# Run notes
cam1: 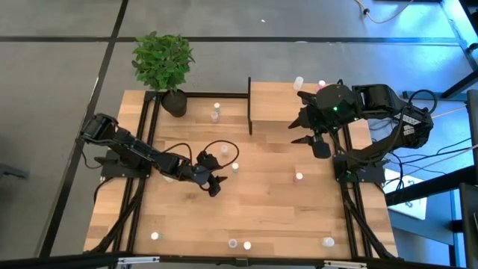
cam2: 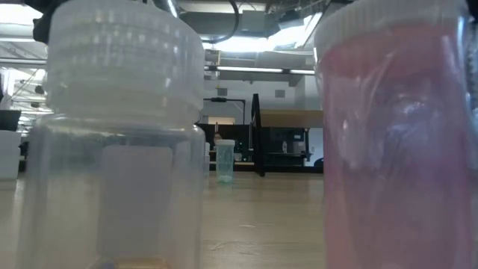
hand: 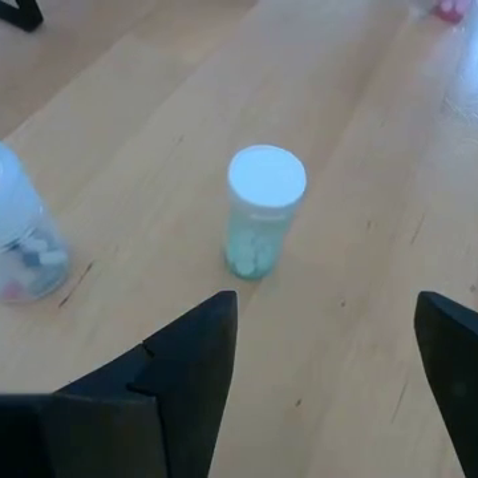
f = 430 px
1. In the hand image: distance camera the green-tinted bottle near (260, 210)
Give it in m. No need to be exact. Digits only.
0.14
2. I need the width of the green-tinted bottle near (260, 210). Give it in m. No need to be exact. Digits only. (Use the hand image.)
0.02
